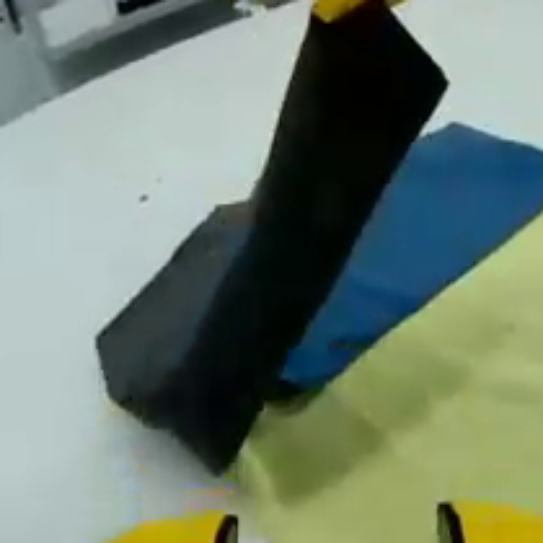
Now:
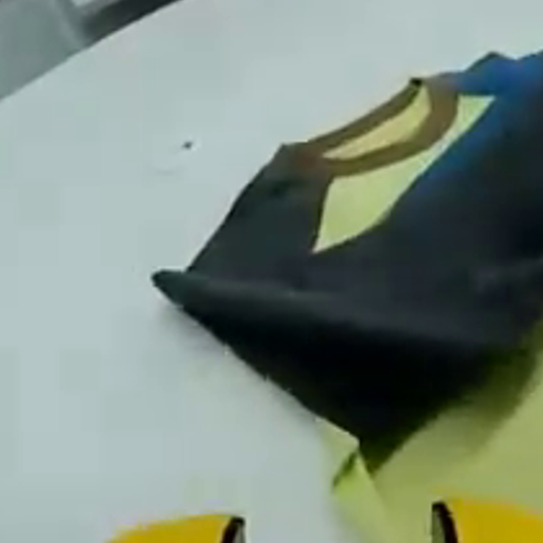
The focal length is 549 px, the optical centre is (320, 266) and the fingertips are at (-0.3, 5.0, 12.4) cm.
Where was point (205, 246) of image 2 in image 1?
[152, 283]
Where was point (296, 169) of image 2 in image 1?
[225, 226]
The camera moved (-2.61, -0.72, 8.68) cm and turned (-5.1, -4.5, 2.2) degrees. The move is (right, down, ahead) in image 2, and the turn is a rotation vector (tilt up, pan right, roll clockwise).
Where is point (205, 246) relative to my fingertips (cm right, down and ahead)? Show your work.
Match in image 1: (152, 283)
Lens distortion: small
With the camera's turn undone = (152, 283) rotated by (5.1, 4.5, -2.2) degrees = (198, 240)
Shift in x = 198 - 205 = -7 px, too small to triangulate
Estimated depth ~ 31.0 cm
Right of the camera = (x - centre x) * depth / focal length = (205 - 320) * 31.0 / 549 = -6.5 cm
Down from the camera = (y - centre y) * depth / focal length = (246 - 266) * 31.0 / 549 = -1.1 cm
From the fingertips = (right, down, depth) - fingertips = (-6.5, -1.1, 31.0) - (-0.3, 5.0, 12.4) = (-6.2, -6.1, 18.6) cm
Between the fingers? no
